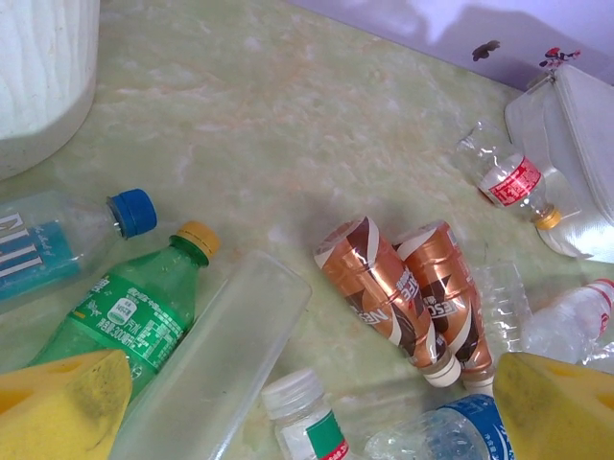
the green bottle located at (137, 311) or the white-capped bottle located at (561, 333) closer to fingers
The green bottle.

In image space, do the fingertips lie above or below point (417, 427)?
Above.

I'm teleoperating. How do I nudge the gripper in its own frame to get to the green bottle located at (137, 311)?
Left: 4 in, down: 3 in, forward: 3 in.

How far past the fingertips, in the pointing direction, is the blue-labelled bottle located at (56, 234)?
5 in.

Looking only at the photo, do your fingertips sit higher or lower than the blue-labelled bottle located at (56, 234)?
Lower.

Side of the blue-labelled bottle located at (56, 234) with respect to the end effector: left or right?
Left.

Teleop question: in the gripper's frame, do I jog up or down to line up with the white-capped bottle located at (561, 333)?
Down.

